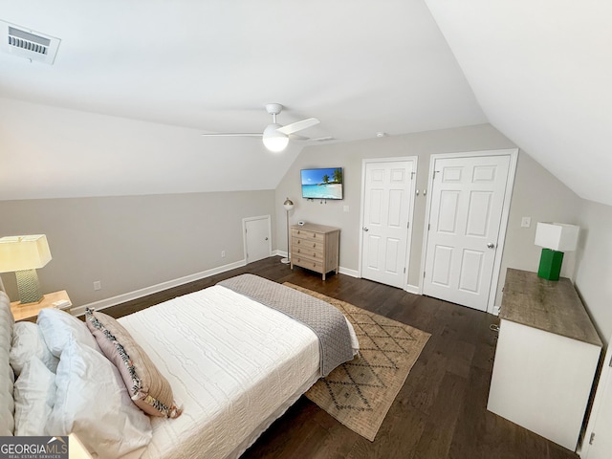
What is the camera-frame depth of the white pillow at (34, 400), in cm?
102.2
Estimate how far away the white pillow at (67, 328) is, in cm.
141.3
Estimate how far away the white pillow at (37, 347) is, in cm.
129.5
